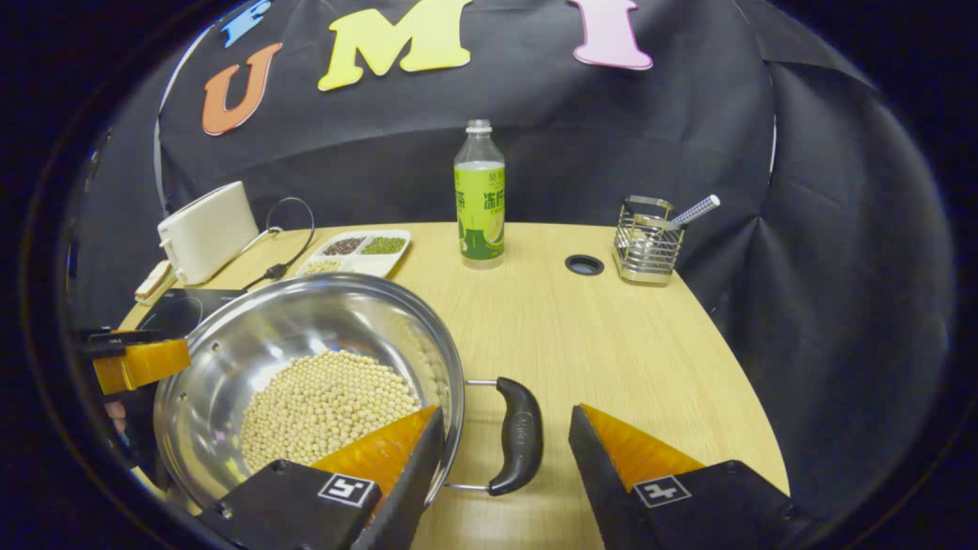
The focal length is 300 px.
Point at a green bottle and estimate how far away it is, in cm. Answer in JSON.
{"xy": [480, 188], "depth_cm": 33.1}
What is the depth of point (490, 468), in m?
0.182
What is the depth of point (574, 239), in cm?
48.4
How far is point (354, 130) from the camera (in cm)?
51.3
